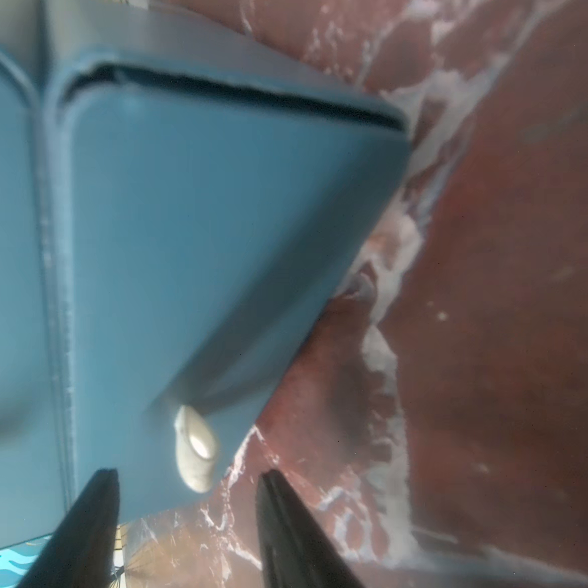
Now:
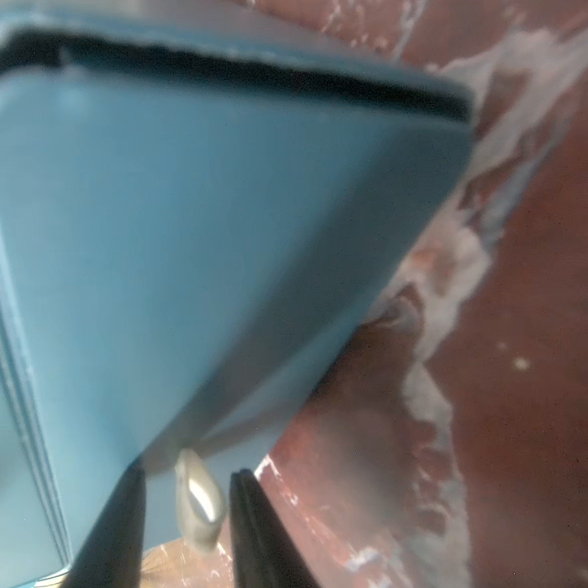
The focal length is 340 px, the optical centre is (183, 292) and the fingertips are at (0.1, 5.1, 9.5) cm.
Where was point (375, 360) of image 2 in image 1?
[341, 327]
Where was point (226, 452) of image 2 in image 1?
[221, 412]
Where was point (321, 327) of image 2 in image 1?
[301, 294]
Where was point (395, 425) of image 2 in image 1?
[356, 378]
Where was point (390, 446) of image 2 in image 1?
[352, 396]
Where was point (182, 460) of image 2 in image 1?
[182, 415]
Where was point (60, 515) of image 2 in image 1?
[71, 463]
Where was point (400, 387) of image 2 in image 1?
[360, 346]
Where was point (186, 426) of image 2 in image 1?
[186, 385]
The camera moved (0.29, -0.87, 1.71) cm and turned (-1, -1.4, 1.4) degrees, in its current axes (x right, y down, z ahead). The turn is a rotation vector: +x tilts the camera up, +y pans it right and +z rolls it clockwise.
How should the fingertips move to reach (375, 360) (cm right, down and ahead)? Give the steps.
In image 1: (341, 327)
Lens distortion: small
Corrected for the turn = (341, 327) rotated by (1, 1.4, -1.4) degrees = (352, 317)
Disparity in y = 317 - 360 = -43 px
Pixels from centre = 317 - 292 = 25 px
Depth = (focal length * move down - pixels from centre * move ahead) / disparity = (340 * (-0.87) - 25 * 1.71) / (-43) = (-295.8 - 42.75) / (-43) = -338.55 / (-43) = 7.9 cm
Right of the camera = (x - centre x) * depth / focal length = (375 - 183) * 7.9 / 340 = 4.5 cm
Down from the camera = (y - centre y) * depth / focal length = (360 - 292) * 7.9 / 340 = 1.6 cm
From the fingertips = (right, down, depth) - fingertips = (4.5, 1.6, 7.9) - (0.1, 5.1, 9.5) = (4.4, -3.5, -1.6) cm
Between the fingers? no
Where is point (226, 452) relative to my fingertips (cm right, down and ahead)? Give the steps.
In image 1: (221, 412)
Lens distortion: small
Corrected for the turn = (221, 412) rotated by (1, 1.4, -1.4) degrees = (232, 405)
Disparity in y = 405 - 452 = -47 px
Pixels from centre = 405 - 292 = 113 px
Depth = (focal length * move down - pixels from centre * move ahead) / disparity = (340 * (-0.87) - 113 * 1.71) / (-47) = (-295.8 - 193.23) / (-47) = -489.03 / (-47) = 10.4 cm
Right of the camera: about 1.3 cm
Down from the camera: about 4.6 cm
From the fingertips = (right, down, depth) - fingertips = (1.3, 4.6, 10.4) - (0.1, 5.1, 9.5) = (1.2, -0.5, 0.9) cm
Between the fingers? maybe
